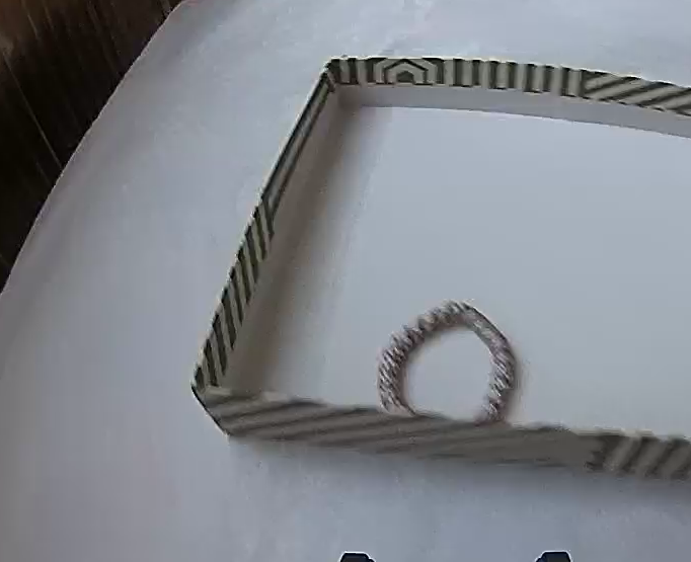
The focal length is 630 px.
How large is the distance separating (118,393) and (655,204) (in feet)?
0.92

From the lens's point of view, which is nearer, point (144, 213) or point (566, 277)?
point (566, 277)

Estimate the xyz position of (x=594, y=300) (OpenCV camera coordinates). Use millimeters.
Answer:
(109, 6, 261)

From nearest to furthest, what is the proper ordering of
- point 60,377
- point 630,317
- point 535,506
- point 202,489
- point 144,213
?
1. point 535,506
2. point 202,489
3. point 630,317
4. point 60,377
5. point 144,213

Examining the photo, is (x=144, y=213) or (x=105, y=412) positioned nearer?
(x=105, y=412)

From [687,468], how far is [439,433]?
0.09 metres

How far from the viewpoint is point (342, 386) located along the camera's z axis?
250mm

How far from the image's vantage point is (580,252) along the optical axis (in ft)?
0.92

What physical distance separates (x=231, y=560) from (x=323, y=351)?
0.09 meters

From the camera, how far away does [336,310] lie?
27.5 centimetres

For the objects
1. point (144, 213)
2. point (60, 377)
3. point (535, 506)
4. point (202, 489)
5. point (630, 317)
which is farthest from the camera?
point (144, 213)

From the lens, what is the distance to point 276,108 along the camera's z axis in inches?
15.24

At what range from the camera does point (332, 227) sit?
1.015 feet

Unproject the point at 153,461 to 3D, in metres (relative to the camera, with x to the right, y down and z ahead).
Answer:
(-0.082, 0.071, 0.243)

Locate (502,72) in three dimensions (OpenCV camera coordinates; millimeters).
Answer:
(84, -123, 337)

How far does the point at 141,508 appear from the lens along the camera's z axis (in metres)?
0.23

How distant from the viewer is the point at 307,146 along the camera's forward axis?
0.33 meters

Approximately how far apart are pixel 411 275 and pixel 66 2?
44.7cm

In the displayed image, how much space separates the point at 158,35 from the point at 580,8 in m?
0.32

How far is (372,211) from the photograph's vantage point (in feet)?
1.03

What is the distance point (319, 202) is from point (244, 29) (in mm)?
208

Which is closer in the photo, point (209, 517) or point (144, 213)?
point (209, 517)

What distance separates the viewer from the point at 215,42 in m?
0.45
